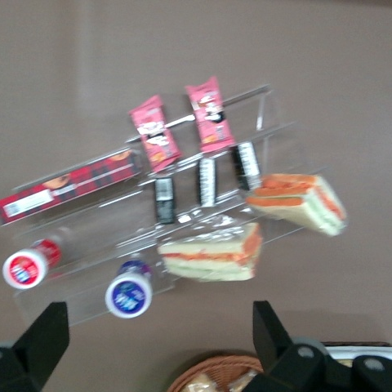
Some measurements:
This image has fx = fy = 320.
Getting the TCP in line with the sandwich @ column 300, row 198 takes 150 millimetres to the right and 21 millimetres up.
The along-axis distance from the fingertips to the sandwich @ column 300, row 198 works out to 228 millimetres.
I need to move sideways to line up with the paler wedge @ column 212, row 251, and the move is 46 millimetres to the right.
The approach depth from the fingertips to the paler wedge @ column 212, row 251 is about 244 millimetres.
